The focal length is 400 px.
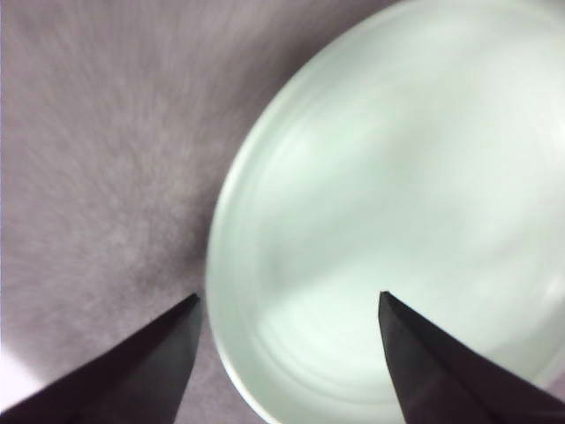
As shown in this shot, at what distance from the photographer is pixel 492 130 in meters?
0.181

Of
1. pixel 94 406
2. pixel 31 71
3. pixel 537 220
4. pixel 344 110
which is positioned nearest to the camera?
pixel 94 406

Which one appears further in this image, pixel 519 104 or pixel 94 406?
pixel 519 104

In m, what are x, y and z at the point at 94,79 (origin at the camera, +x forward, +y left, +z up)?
(0.135, 0.066, 0.044)

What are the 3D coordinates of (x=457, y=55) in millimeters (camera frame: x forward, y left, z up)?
(158, -66, 61)

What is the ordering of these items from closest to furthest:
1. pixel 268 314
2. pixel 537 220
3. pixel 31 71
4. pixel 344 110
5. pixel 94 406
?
pixel 94 406, pixel 31 71, pixel 344 110, pixel 268 314, pixel 537 220

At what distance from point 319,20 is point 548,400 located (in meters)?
0.134

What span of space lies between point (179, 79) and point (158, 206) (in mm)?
48

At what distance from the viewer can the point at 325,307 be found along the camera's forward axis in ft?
0.617

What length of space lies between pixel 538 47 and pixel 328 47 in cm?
9.4

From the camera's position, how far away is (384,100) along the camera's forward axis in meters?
0.161

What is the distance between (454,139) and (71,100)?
0.153 meters

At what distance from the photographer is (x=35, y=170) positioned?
0.456 ft

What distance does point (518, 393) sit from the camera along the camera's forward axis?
7.3 centimetres

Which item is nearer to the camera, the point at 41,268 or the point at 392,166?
the point at 41,268

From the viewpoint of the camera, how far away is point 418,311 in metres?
0.204

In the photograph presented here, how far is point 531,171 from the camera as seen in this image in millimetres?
193

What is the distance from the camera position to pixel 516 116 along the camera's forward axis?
0.180 metres

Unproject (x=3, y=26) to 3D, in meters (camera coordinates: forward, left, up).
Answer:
(0.123, 0.089, 0.057)

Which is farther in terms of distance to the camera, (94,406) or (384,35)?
(384,35)

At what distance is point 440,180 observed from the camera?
18.5 centimetres

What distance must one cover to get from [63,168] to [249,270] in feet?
0.261

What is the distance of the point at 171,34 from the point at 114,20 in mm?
18
